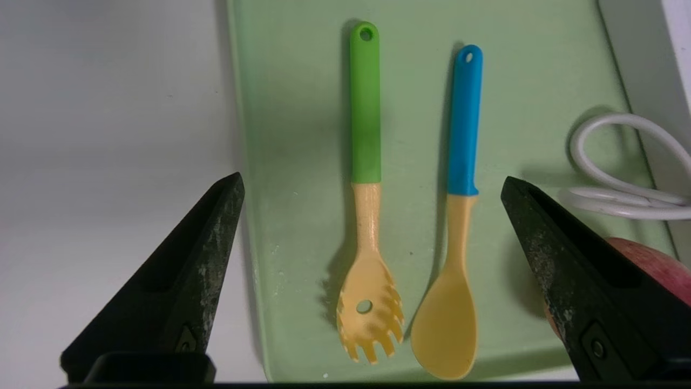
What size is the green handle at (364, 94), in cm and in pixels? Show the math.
Real size: about 7.7 cm
Edges: (364, 22), (366, 182)
Size in the image = sqrt((366 - 364)^2 + (182 - 22)^2) = 160 px
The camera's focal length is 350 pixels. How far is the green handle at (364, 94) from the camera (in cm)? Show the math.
Distance from the camera = focal length * real size / size in the image = 350 * 7.7 / 160 = 16.8 cm
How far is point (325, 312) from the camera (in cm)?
20.1
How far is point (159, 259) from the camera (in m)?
0.081
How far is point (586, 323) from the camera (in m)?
0.079
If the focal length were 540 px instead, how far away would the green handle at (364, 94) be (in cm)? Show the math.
Distance from the camera = focal length * real size / size in the image = 540 * 7.7 / 160 = 26.0 cm
